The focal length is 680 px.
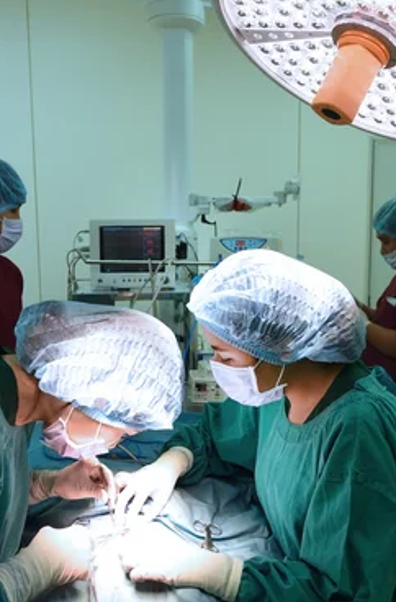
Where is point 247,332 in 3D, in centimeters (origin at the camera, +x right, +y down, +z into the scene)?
(10, 6, 133)

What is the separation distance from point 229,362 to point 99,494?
48cm

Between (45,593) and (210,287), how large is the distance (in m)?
0.66

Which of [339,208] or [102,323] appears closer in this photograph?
[102,323]

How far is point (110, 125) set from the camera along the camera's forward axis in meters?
3.36

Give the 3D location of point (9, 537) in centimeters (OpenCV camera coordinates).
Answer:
(-36, 45, 128)

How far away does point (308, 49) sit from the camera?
623 millimetres

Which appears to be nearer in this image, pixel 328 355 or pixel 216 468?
pixel 328 355

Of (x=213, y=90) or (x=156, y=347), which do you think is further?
(x=213, y=90)

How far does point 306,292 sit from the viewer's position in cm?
132

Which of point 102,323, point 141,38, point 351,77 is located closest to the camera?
point 351,77

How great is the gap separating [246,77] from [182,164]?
900 mm

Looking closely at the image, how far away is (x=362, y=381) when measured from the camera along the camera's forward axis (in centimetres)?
133

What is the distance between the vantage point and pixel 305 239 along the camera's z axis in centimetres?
358

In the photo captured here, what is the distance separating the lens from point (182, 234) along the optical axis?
105 inches

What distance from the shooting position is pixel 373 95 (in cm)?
63

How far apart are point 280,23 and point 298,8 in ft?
0.09

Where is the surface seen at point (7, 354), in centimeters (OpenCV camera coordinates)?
(-39, 11, 138)

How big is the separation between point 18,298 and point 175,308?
58 cm

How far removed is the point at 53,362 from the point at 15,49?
2449mm

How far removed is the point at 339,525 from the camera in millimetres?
1151

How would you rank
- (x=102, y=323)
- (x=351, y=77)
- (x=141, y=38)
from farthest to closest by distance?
(x=141, y=38) → (x=102, y=323) → (x=351, y=77)

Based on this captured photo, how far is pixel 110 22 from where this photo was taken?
330 cm
